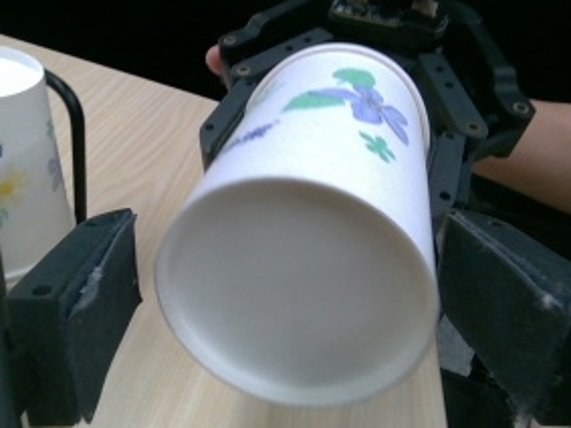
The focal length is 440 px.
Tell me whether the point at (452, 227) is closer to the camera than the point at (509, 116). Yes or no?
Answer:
Yes
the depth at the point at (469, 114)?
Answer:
About 15.6 cm from the camera.
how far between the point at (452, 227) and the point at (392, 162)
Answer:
approx 1.8 cm
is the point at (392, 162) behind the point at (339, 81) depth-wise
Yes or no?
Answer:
No
